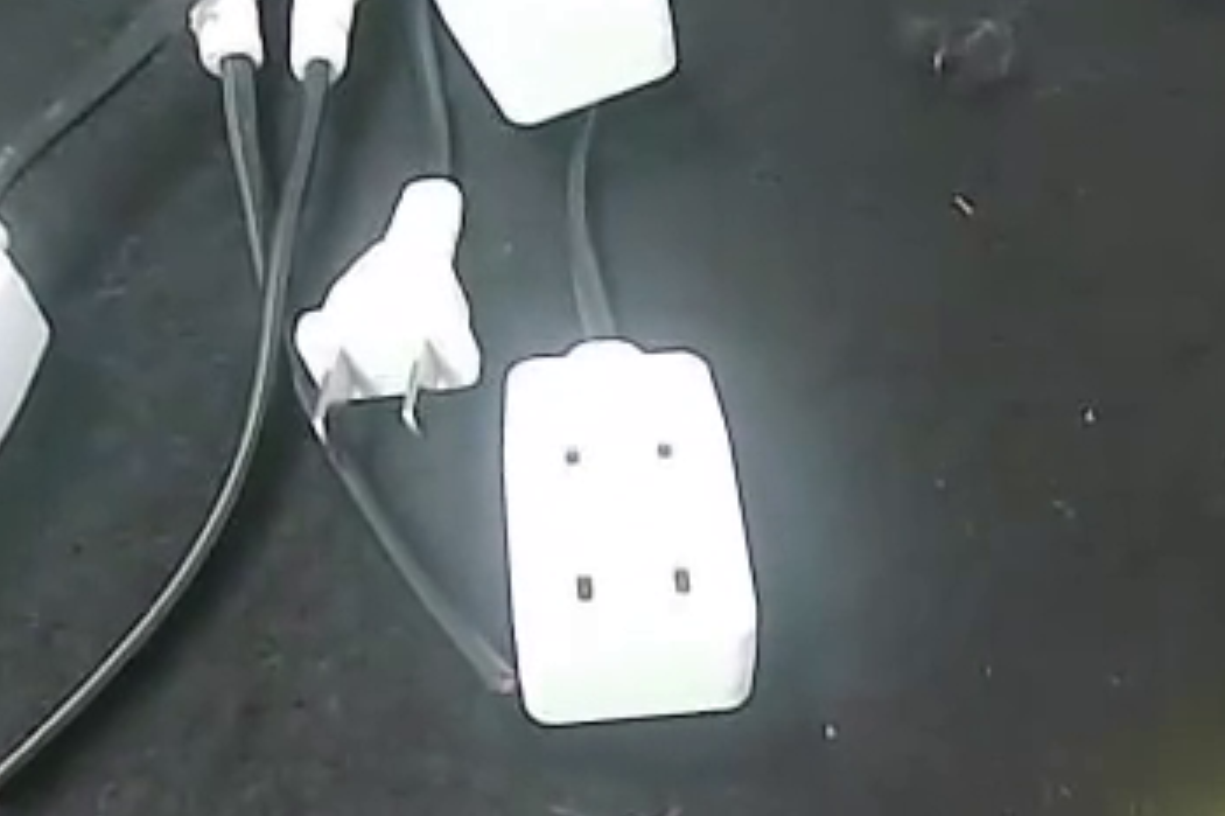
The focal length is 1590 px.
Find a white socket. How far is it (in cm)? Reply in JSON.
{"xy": [628, 523], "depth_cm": 20.0}
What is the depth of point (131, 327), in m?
0.238
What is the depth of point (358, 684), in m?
0.211
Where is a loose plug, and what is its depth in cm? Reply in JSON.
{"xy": [393, 337], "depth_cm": 22.4}
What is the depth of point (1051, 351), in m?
0.248
